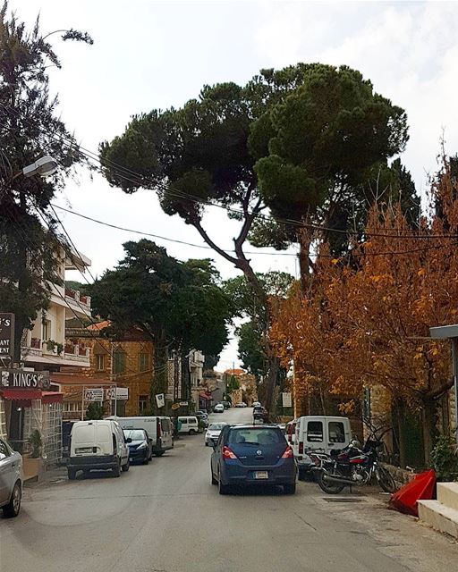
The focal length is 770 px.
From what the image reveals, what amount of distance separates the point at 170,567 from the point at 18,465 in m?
6.47

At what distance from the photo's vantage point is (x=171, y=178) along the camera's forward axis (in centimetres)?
3092

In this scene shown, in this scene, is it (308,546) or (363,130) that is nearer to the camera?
(308,546)

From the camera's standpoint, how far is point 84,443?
79.5 ft

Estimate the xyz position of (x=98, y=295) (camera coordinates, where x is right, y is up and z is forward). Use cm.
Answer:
(-923, -67, 5425)

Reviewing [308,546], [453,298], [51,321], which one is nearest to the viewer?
[308,546]

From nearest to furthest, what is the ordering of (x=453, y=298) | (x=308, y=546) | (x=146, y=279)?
(x=308, y=546)
(x=453, y=298)
(x=146, y=279)

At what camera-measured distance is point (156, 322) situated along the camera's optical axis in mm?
58125

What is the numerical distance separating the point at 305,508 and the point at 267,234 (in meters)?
20.1

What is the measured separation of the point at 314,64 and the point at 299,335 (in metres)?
11.3

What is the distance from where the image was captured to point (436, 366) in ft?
53.3

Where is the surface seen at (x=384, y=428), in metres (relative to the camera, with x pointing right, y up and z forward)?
(5.17, -4.75, 25.48)

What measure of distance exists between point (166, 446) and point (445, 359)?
25.2 meters

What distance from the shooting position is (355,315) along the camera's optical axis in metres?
16.6

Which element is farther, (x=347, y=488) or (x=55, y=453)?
(x=55, y=453)

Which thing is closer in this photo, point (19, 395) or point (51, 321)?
point (19, 395)

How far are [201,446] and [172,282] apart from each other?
1417 centimetres

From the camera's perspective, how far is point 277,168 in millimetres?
26047

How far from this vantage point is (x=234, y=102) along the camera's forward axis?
30.5 metres

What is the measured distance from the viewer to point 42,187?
80.9 feet

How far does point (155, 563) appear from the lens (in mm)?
9062

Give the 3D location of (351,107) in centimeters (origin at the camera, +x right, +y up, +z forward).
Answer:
(414, 606, 2597)

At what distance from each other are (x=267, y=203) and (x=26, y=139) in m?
8.66
